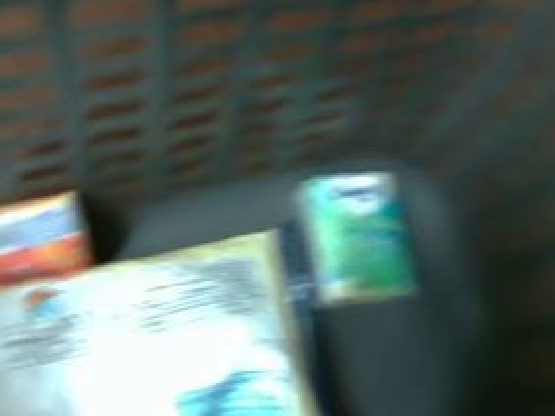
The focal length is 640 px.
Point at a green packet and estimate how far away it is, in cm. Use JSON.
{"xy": [350, 203], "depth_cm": 37.7}
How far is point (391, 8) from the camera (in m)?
0.265
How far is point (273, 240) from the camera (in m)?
0.376
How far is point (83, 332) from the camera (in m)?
0.303
